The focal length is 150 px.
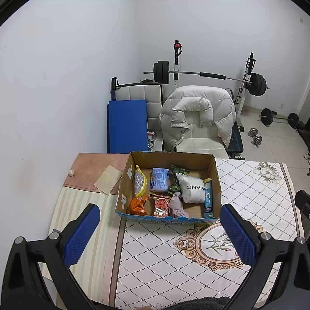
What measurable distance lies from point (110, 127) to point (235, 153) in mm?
1357

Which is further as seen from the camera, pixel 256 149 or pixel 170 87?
pixel 170 87

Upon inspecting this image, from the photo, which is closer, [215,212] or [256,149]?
[215,212]

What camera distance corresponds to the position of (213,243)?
43.0cm

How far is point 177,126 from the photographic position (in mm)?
1048

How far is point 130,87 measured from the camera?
107.4 cm

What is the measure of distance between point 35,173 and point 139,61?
180.3 centimetres

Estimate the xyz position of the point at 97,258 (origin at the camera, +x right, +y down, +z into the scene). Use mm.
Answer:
(-223, 382, 418)

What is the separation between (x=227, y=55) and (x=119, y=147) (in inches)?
75.39

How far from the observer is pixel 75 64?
23.25 inches

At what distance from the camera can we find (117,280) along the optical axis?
362 mm

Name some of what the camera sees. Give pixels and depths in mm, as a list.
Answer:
- light blue pack (159, 182): 565 mm
- open cardboard box (214, 181): 509 mm
- yellow-edged bag (139, 183): 568 mm
- orange pack (138, 206): 495 mm
- red pack (161, 208): 499 mm
- barbell rack (212, 75): 1563 mm

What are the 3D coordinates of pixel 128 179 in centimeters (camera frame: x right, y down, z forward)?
(-10.6, 9.8, 57.4)

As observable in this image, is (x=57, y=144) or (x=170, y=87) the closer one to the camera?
(x=57, y=144)

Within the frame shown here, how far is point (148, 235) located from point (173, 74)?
6.298 ft

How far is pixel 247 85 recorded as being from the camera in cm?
154.9

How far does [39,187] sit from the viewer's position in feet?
1.545

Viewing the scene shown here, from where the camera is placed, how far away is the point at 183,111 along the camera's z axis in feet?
3.210
